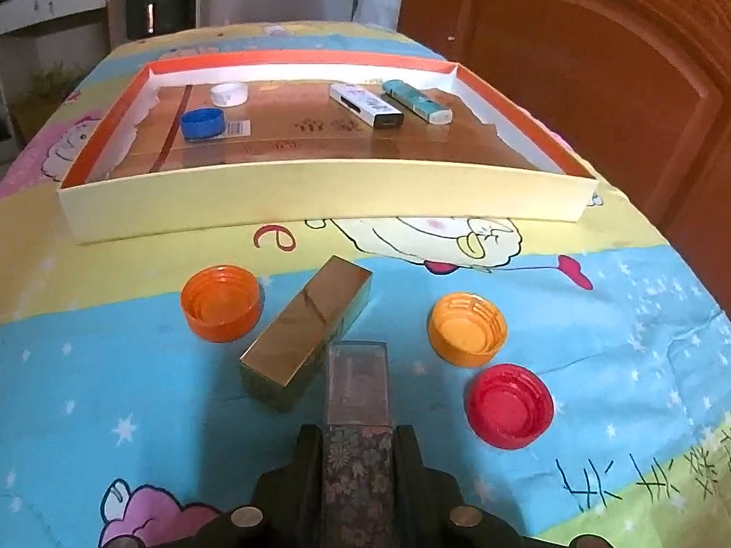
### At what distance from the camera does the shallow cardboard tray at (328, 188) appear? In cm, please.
18.5 cm

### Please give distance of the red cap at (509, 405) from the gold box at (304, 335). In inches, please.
3.0 in

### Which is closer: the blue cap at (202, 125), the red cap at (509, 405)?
the red cap

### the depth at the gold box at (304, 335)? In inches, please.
5.3 in

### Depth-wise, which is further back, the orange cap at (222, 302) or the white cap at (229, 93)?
the white cap

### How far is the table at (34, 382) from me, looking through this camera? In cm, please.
12.2 cm

